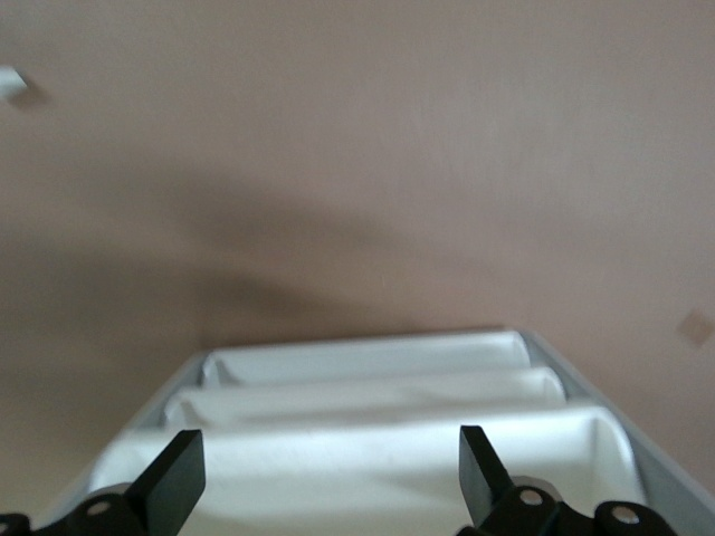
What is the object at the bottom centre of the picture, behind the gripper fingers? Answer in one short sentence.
It is a white, rack-like object with several stepped compartments and grey sides.
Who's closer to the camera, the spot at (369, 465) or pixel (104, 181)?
The spot at (369, 465).
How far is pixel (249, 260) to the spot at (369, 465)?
19.1 centimeters.
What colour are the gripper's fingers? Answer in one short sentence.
The gripper's fingers are black.
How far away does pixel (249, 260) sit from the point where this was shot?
34.4 centimeters.
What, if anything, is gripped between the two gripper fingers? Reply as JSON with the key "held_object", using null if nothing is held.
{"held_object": null}
